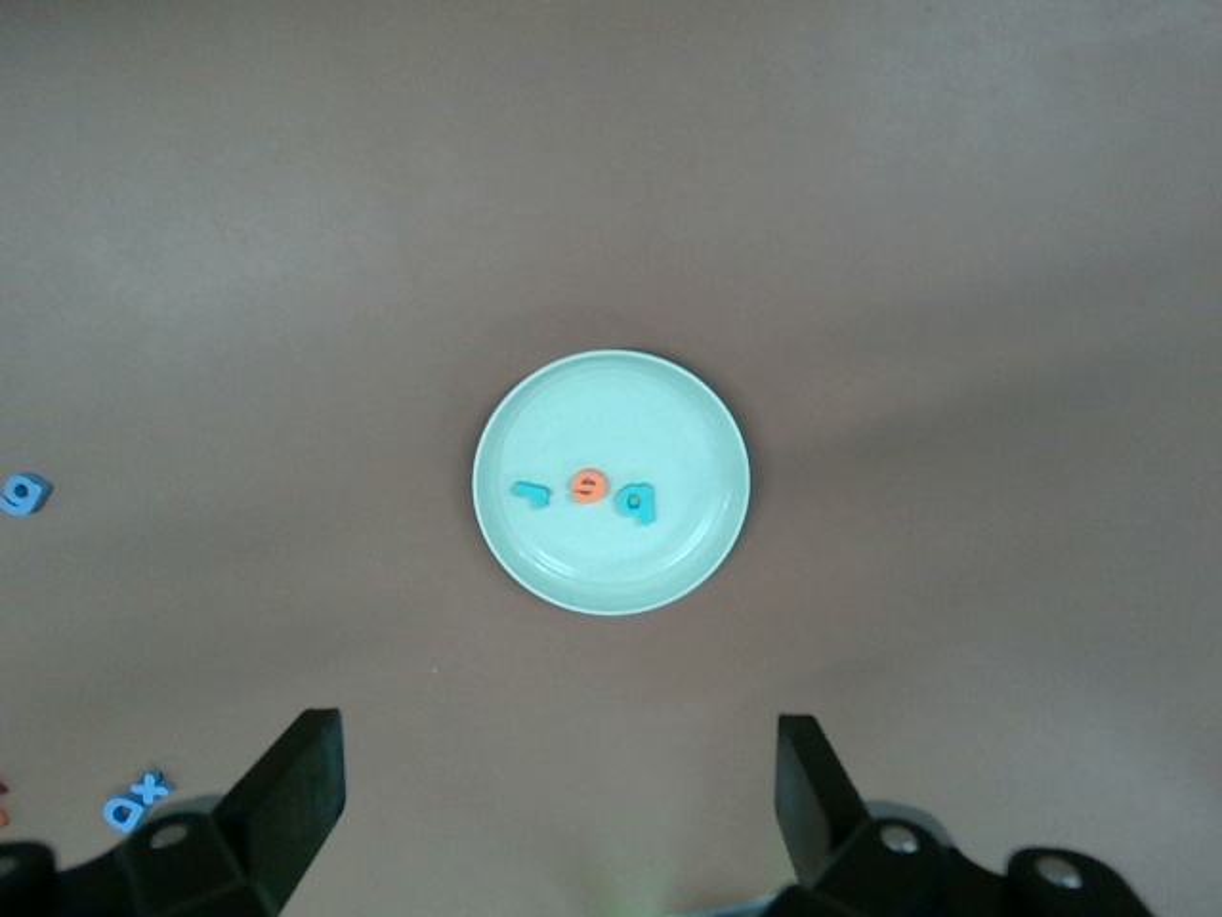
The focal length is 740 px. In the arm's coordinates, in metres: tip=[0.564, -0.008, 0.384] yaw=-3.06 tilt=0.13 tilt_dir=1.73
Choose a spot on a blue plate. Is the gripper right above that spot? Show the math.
Blue plate: at (613, 472)
Going straight down, the gripper lands at: (589, 414)
Error right in the image ≈ 0.018 m
Error up in the image ≈ -0.044 m
Image right, in the arm's axes = (cos(yaw), sin(yaw)) = (cos(-3.06), sin(-3.06)) = (-0.997, -0.082)
Image up, in the arm's axes = (-sin(yaw), cos(yaw)) = (0.082, -0.997)
Move = error right * image right + error up * image up = 0.018 * (-0.997, -0.082) + (-0.044) * (0.082, -0.997) = (-0.022, 0.042) m
New position = tip + move = (0.564, -0.008) + (-0.022, 0.042) = (0.542, 0.034) m
Length of the move = sqrt((-0.022)^2 + 0.042^2) = 0.047 m
Lined up (within 0.02 m)? 0.047 >= 0.02, so no
